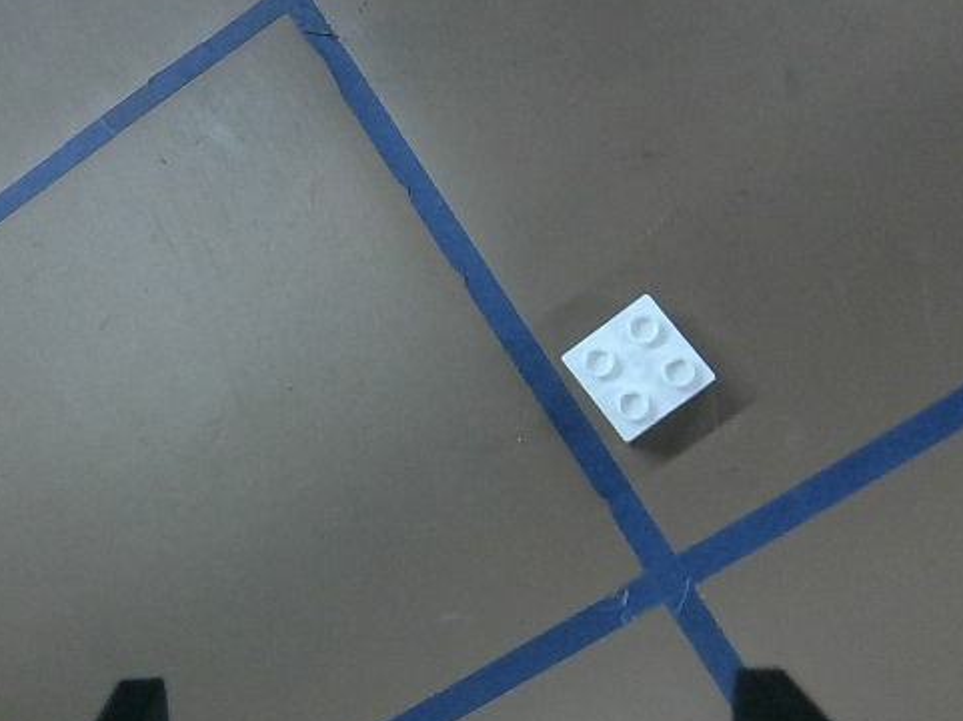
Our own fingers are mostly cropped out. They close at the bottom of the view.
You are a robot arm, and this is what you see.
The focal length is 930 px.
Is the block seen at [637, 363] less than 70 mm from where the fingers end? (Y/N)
N
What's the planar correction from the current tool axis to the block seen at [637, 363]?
right: 64 mm and up: 45 mm
